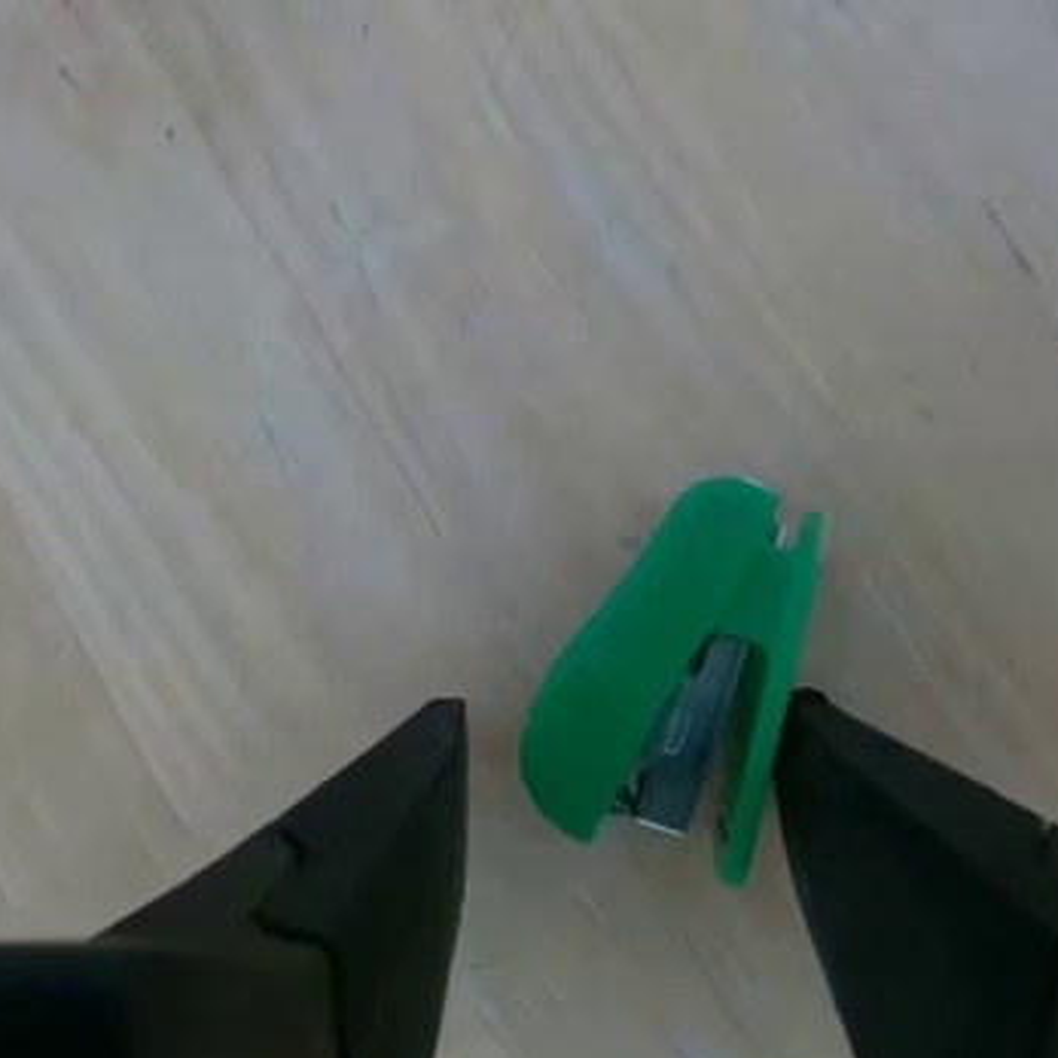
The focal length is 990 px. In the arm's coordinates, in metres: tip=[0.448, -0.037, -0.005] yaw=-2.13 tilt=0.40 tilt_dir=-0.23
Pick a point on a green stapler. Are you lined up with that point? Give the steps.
Green stapler: at (678, 702)
Where the gripper would land: (618, 731)
Gap right in the image ≈ 0.006 m
Gap up in the image ≈ 0.005 m
Image right, in the arm's axes = (cos(yaw), sin(yaw)) = (cos(-2.13), sin(-2.13)) = (-0.531, -0.848)
Image up, in the arm's axes = (-sin(yaw), cos(yaw)) = (0.848, -0.531)
Move = gap right · image right + gap up · image up = 0.006 · (-0.531, -0.848) + 0.005 · (0.848, -0.531) = (0.001, -0.008) m
Goal = tip + move = (0.448, -0.037) + (0.001, -0.008) = (0.449, -0.045) m
Length of the move = √(0.001² + (-0.008)²) = 0.008 m
Lined up (within 0.02 m)? 0.008 < 0.02, so yes
